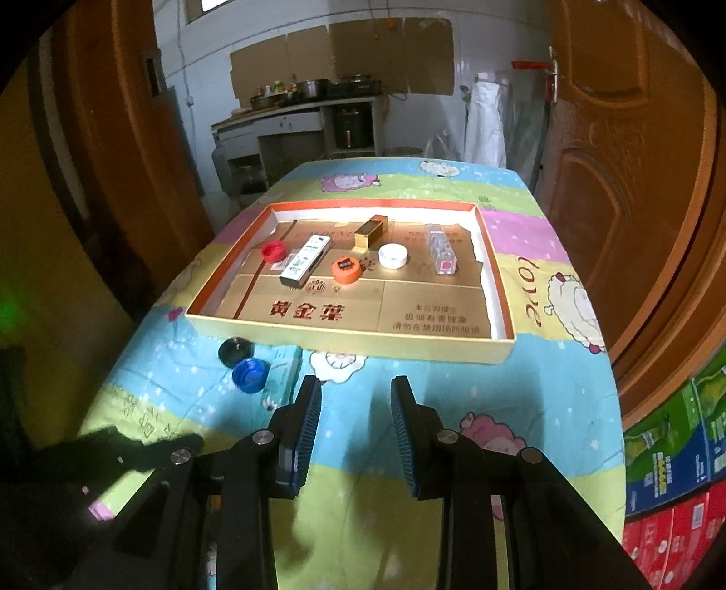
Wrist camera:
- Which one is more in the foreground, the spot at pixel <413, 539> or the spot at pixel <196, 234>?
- the spot at pixel <413, 539>
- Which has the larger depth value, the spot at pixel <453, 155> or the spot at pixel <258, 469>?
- the spot at pixel <453, 155>
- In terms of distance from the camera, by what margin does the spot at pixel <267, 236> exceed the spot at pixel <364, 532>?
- 24.3 centimetres
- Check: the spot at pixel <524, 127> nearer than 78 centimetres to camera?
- no
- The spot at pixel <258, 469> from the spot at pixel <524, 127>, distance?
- 183.4 centimetres
